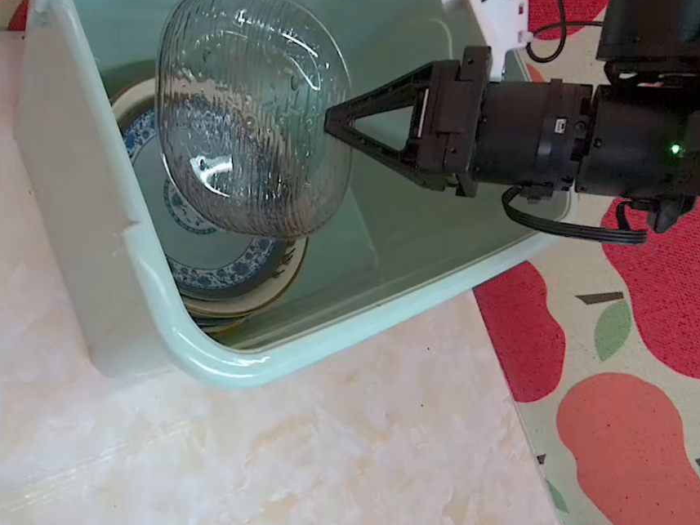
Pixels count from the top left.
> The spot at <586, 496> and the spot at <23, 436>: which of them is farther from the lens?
the spot at <586, 496>
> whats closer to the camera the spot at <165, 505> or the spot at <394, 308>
the spot at <394, 308>
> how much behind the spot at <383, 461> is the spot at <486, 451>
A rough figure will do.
about 93 millimetres
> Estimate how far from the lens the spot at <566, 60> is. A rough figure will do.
about 617 millimetres
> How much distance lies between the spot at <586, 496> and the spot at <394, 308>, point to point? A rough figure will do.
about 525 millimetres
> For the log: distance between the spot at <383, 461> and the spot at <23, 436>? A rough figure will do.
about 315 millimetres
